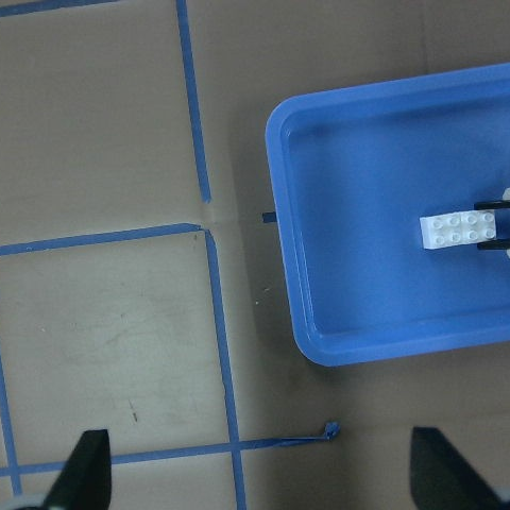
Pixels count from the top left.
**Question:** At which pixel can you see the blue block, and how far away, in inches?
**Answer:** No blue block in view

